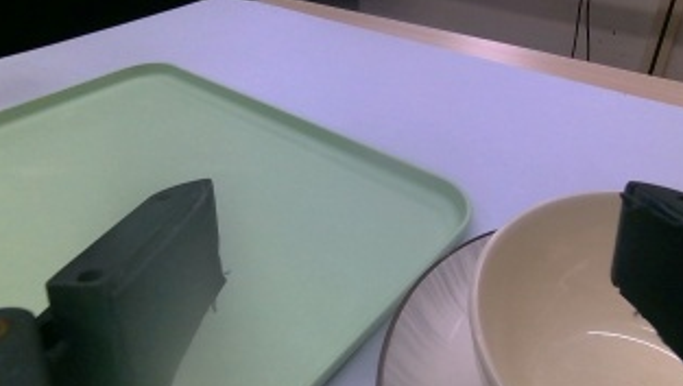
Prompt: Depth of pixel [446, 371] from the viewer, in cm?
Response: 19.2

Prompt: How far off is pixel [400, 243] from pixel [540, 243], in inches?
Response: 3.9

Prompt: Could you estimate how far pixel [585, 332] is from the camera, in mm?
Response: 200

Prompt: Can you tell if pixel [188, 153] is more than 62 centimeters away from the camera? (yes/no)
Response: No

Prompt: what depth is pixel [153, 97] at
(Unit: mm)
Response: 438

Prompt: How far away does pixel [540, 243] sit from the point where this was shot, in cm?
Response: 17.4

